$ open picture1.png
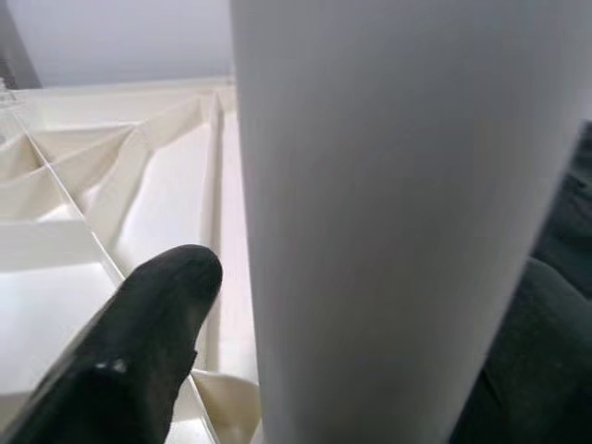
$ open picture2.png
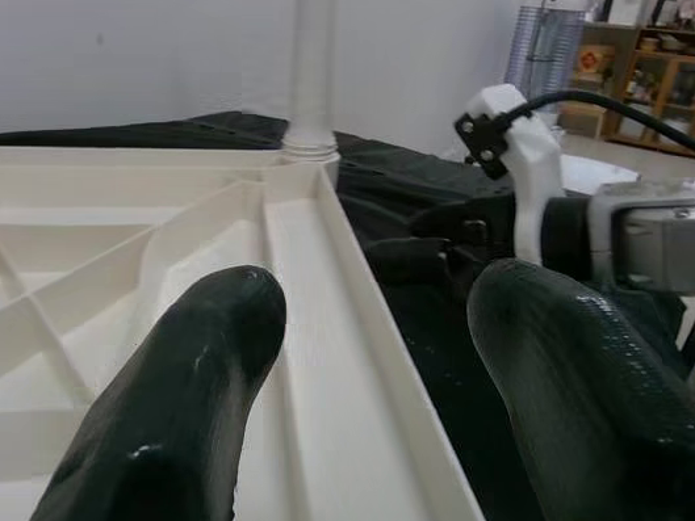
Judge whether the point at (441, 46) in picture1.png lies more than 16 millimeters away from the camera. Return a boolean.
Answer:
True
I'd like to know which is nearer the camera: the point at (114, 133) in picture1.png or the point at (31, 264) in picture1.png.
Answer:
point at (31, 264) in picture1.png
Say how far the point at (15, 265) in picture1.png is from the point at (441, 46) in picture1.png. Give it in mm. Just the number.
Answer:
245
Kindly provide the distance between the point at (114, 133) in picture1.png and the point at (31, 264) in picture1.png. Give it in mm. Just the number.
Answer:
204
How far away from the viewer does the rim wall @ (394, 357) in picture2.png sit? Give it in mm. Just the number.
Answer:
218
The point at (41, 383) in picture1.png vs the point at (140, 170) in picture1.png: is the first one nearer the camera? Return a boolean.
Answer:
True
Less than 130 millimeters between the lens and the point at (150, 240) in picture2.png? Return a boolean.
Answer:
False
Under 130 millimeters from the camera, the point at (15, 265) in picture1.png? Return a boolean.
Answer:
False
